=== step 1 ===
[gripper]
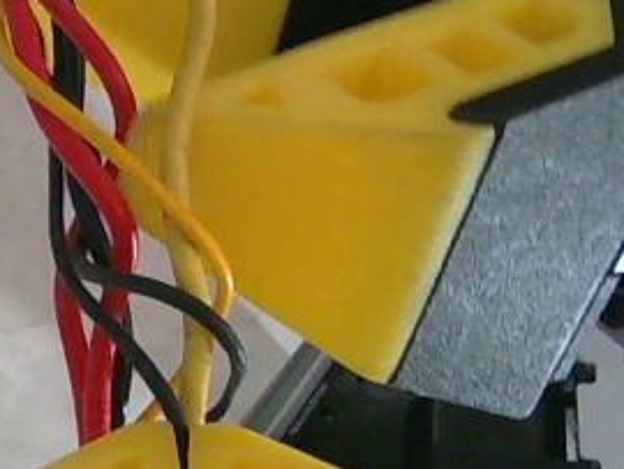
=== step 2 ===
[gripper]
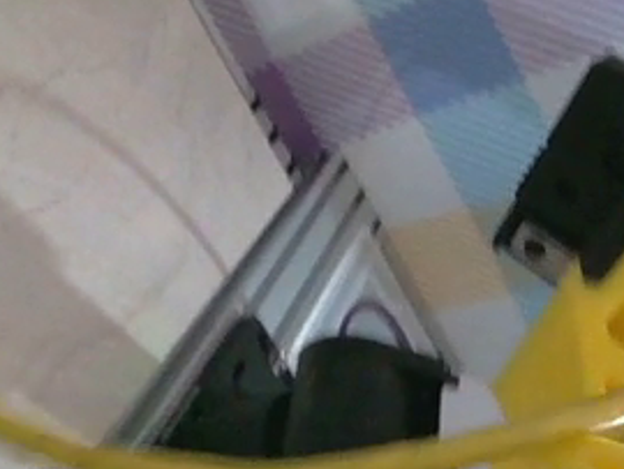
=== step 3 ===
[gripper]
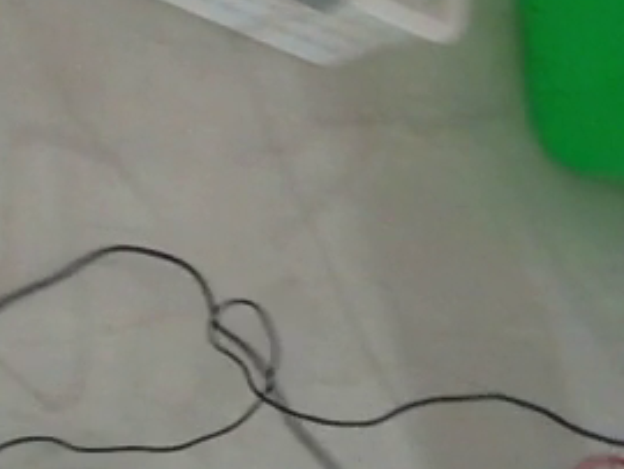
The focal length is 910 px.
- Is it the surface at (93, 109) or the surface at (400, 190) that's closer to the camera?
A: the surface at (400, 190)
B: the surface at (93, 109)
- B
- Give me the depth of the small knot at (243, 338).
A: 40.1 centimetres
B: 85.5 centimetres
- A
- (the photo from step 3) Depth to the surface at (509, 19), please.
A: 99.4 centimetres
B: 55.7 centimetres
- B
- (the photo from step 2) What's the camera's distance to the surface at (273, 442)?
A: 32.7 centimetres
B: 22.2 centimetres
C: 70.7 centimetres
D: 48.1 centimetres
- D
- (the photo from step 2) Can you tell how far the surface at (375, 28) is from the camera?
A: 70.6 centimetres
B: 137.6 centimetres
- A
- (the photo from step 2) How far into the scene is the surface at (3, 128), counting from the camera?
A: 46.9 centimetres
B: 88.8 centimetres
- A
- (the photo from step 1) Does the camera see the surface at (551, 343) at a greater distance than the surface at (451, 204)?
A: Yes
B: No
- A
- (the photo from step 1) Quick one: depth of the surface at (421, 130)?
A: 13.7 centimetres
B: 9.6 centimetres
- B
